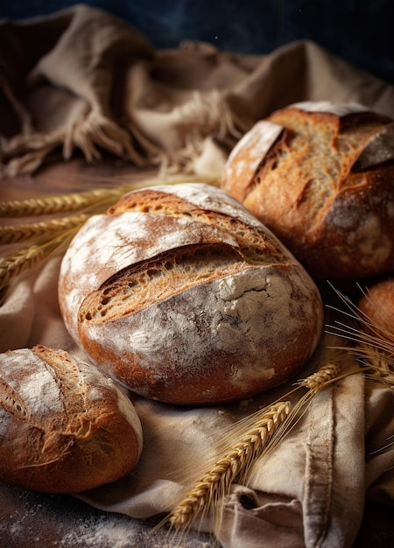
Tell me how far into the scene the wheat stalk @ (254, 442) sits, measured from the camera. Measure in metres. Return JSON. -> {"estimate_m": 0.658}
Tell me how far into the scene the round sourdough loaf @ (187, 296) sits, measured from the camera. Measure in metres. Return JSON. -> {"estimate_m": 0.696}
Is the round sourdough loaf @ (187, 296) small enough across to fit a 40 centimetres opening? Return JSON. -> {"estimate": true}
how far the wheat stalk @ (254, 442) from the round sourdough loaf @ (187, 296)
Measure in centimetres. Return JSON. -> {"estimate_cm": 12.0}
